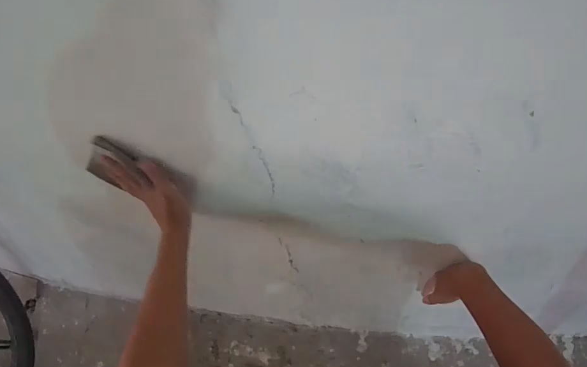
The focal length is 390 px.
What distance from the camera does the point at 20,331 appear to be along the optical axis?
32.03 inches

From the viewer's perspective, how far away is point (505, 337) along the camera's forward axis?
0.354 meters

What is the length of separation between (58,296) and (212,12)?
1134mm

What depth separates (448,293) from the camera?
0.505 metres

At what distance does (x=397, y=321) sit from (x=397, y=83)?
1.873 feet

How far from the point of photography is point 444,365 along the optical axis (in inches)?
29.38

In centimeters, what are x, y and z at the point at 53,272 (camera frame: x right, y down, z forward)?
(-72.6, 25.8, 100.0)

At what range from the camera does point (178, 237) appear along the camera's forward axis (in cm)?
46.4

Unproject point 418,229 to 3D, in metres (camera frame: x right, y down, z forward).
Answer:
(0.174, 0.063, 0.525)

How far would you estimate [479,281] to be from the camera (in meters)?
0.455

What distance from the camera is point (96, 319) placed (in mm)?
967

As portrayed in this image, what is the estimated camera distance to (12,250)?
3.094ft

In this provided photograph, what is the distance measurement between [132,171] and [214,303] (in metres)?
0.454

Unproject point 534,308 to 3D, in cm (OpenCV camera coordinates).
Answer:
(46.2, 23.6, 62.2)

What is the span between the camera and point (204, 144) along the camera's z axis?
47.9 cm
